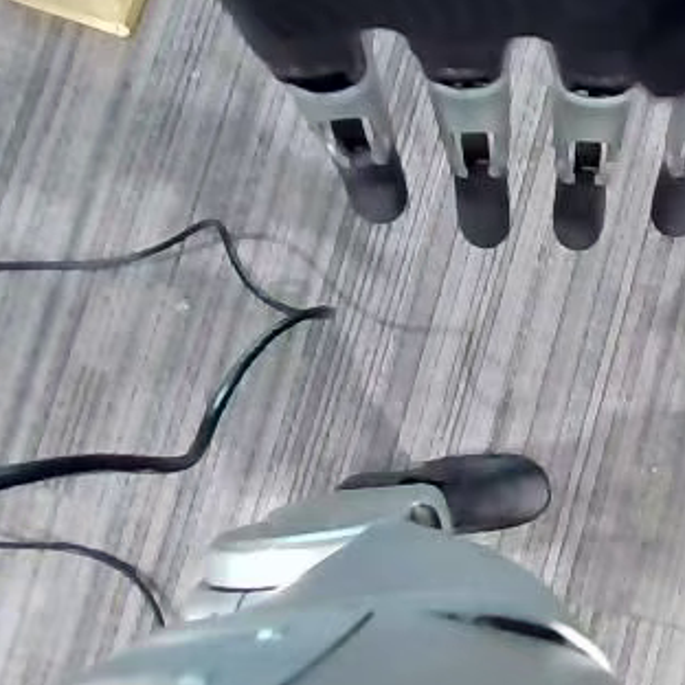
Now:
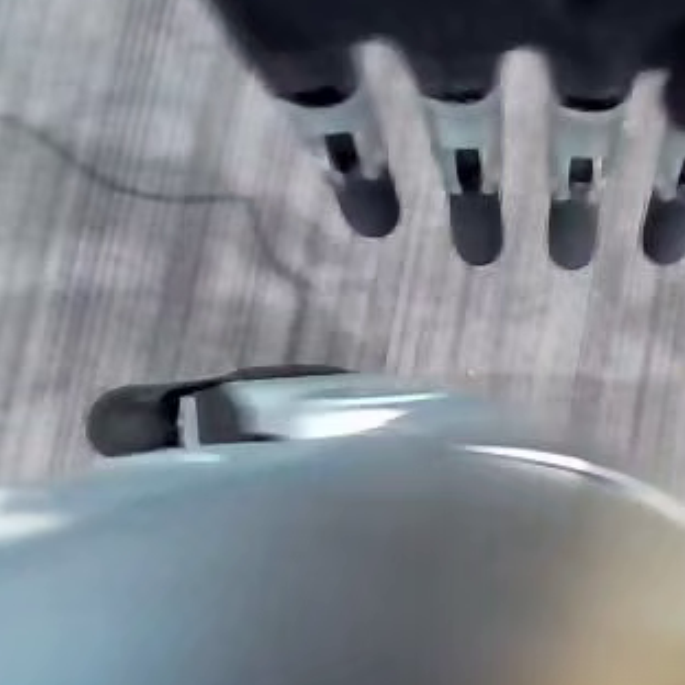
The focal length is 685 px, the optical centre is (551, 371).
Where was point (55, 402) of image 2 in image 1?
[289, 473]
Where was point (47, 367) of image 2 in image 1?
[285, 438]
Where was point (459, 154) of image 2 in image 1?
on the gripper
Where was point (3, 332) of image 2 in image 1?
[251, 402]
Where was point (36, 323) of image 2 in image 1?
[280, 396]
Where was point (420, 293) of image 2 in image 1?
[624, 392]
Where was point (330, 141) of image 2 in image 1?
on the gripper
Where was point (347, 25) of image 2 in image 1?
on the gripper
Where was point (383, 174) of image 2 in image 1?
on the gripper
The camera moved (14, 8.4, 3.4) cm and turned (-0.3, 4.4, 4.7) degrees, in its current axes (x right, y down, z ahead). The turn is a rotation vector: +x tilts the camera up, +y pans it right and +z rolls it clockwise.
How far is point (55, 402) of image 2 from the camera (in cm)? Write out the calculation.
In image 1: (289, 473)
Lens distortion: small
With the camera's turn undone = (289, 473) rotated by (0.3, -4.4, -4.7) degrees = (237, 497)
Disparity in x = 237 - 55 = 182 px
Pixels from centre = 237 - 551 = -314 px
Depth = (focal length · move right - pixels from centre · move ahead) / disparity = (685 · 14 - (-314) · 3.4) / 182 = (9590 - (-1067.6)) / 182 = 10657.6 / 182 = 58.6 cm
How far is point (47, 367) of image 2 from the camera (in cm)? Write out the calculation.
In image 1: (285, 438)
Lens distortion: small
With the camera's turn undone = (285, 438) rotated by (0.3, -4.4, -4.7) degrees = (229, 461)
Disparity in x = 229 - 47 = 182 px
Pixels from centre = 229 - 551 = -322 px
Depth = (focal length · move right - pixels from centre · move ahead) / disparity = (685 · 14 - (-322) · 3.4) / 182 = (9590 - (-1094.8)) / 182 = 10684.8 / 182 = 58.7 cm
